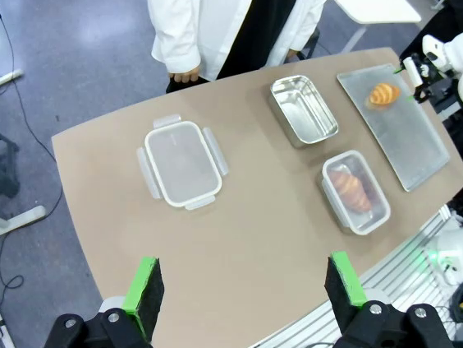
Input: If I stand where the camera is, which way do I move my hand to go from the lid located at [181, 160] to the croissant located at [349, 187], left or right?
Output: right
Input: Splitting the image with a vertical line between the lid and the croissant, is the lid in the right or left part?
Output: left
